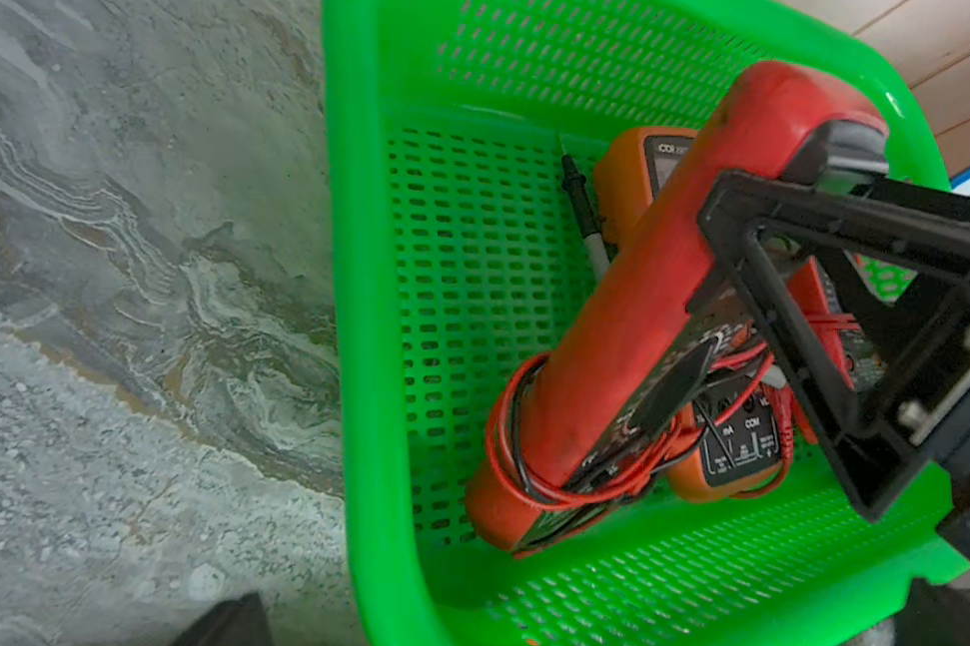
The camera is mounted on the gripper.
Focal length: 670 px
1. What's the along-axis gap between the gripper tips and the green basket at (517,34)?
0.228 m from the fingertips.
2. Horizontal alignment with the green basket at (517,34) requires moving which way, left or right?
From what I can see, left.
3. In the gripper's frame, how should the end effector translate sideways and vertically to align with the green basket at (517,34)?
It's 0.028 m left and 0.031 m up.
